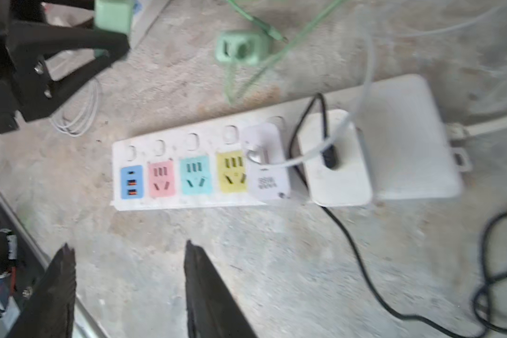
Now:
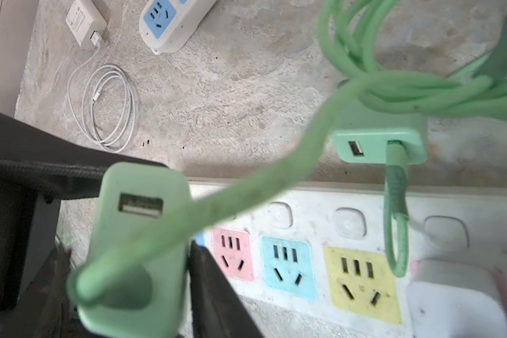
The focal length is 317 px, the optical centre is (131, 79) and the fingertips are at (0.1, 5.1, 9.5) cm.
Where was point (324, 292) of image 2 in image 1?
[216, 184]
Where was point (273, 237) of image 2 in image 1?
[187, 158]
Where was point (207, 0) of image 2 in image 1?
[151, 13]
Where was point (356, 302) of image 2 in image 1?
[234, 184]
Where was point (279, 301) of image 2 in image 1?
[190, 202]
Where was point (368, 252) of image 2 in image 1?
[239, 150]
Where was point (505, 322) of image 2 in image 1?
[277, 132]
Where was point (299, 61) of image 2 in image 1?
[208, 49]
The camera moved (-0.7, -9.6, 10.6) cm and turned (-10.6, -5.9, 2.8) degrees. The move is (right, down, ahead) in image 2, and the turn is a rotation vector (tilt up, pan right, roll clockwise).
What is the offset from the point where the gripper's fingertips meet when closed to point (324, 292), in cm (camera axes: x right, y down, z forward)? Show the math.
Same point in image 1: (216, 184)
Lens distortion: small
Without the rotation = (216, 184) rotated by (10.6, 5.9, -2.8) degrees = (251, 119)
Disparity in y = 119 - 292 = -173 px
Pixels from centre = 119 - 79 = 40 px
Depth = (focal length * move down - pixels from centre * move ahead) / disparity = (317 * (-9.6) - 40 * 10.6) / (-173) = (-3043.2 - 424) / (-173) = -3467.2 / (-173) = 20.0 cm
Right of the camera ~ 12.3 cm
Down from the camera ~ 12.5 cm
From the fingertips = (right, down, depth) - fingertips = (12.3, 12.5, 20.0) - (0.1, 5.1, 9.5) = (12.2, 7.4, 10.5) cm
If I closed now, would that point be between the fingertips? no
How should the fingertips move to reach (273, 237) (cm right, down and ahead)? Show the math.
Same point in image 1: (187, 158)
Lens distortion: small
Without the rotation = (187, 158) rotated by (10.6, 5.9, -2.8) degrees = (222, 95)
Disparity in y = 95 - 237 = -142 px
Pixels from centre = 95 - 79 = 16 px
Depth = (focal length * move down - pixels from centre * move ahead) / disparity = (317 * (-9.6) - 16 * 10.6) / (-142) = (-3043.2 - 169.6) / (-142) = -3212.8 / (-142) = 22.6 cm
Right of the camera ~ 10.2 cm
Down from the camera ~ 10.4 cm
From the fingertips = (right, down, depth) - fingertips = (10.2, 10.4, 22.6) - (0.1, 5.1, 9.5) = (10.1, 5.3, 13.1) cm
If I closed now, would that point be between the fingertips? no
